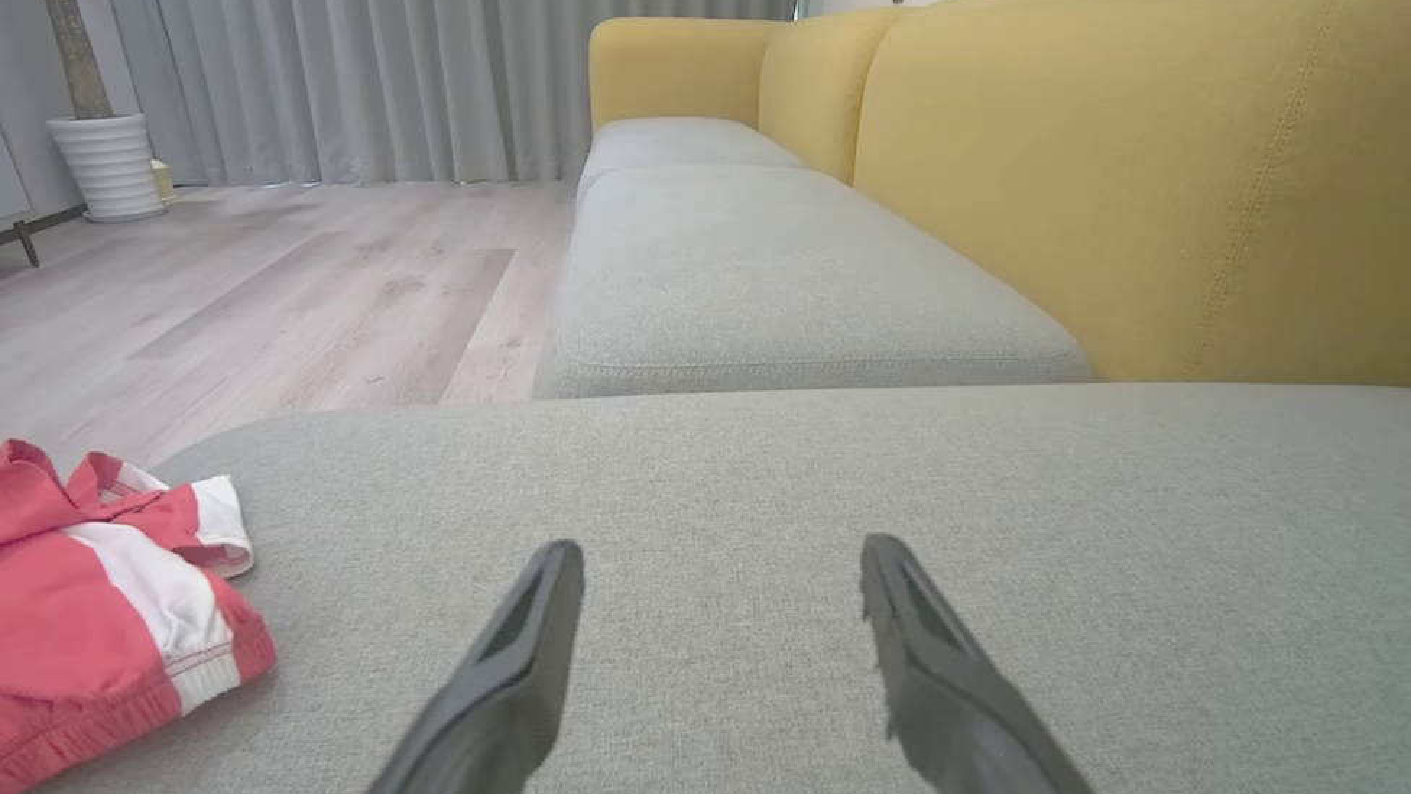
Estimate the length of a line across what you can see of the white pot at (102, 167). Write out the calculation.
Real size ≈ 28.2 cm
Edge pixels: (74, 174), (151, 156)
Size in the image = √((151 − 74)² + (174 − 156)²) = 79 px
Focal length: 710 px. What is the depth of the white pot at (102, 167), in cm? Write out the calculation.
Distance from the camera = focal length × real size ÷ size in the image = 710 × 28.2 ÷ 79 = 253.4 cm
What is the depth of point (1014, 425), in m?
0.442
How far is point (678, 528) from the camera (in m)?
0.339
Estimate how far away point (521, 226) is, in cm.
263.7
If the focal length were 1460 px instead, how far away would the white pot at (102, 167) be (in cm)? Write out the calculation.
Distance from the camera = focal length × real size ÷ size in the image = 1460 × 28.2 ÷ 79 = 521.2 cm
